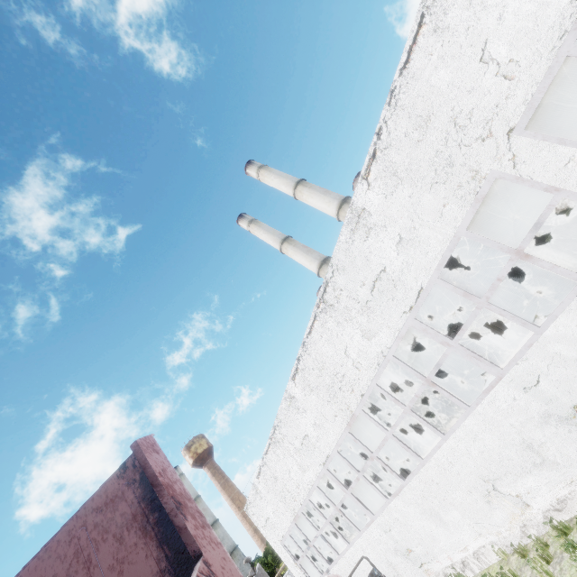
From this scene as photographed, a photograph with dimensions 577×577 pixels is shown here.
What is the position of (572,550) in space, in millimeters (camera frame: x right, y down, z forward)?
(5429, 5014, 5523)

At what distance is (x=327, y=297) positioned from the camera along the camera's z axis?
9547 millimetres

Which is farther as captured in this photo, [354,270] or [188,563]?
[354,270]

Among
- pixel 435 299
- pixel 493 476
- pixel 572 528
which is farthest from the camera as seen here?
pixel 435 299

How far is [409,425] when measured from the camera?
643 inches

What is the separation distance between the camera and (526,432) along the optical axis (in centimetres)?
682

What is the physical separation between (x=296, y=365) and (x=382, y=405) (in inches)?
785

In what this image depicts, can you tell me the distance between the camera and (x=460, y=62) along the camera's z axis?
231 inches

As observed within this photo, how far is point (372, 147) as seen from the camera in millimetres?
7387

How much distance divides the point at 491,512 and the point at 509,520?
39cm

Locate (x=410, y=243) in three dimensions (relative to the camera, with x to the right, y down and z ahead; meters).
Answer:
(3.13, -1.15, 7.40)

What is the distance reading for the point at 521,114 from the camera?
5484mm

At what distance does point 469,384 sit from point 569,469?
14.9 meters

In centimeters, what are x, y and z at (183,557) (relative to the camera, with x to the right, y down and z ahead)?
(-80, 205, 220)

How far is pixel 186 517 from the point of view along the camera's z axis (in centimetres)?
213

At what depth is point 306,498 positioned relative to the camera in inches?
527

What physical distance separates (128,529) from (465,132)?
8217 millimetres

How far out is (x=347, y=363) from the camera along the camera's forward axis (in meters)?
9.73

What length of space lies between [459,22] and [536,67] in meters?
1.76

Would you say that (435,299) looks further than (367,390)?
Yes

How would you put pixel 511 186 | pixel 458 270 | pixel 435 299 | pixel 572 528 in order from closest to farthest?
pixel 572 528, pixel 511 186, pixel 458 270, pixel 435 299

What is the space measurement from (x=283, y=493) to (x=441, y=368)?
1395 centimetres

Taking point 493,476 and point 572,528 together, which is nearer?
point 572,528
